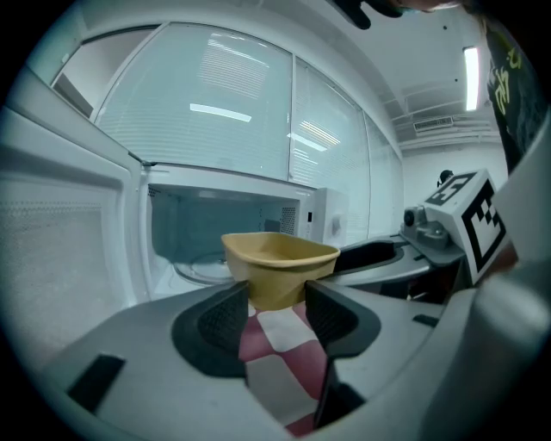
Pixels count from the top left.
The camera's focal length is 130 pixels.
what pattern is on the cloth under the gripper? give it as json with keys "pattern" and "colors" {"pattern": "checkered", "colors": ["red", "white"]}
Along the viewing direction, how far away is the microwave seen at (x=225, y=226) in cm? 46 centimeters.
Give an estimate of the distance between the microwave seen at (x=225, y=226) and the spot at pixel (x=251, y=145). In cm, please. 41 centimeters.
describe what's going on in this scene a gripper is holding a yellow container in front of a white microwave with its door open. behind it are big glass panels with blinds and reflections of the ceiling lights. a person in a dark top is partly visible on the right, next to a black and white marker.
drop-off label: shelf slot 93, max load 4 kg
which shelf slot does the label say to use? the label says shelf slot 93.
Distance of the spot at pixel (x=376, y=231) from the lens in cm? 133 centimeters.
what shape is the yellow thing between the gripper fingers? it's an open-topped container with rounded corners that gets narrower toward the bottom.
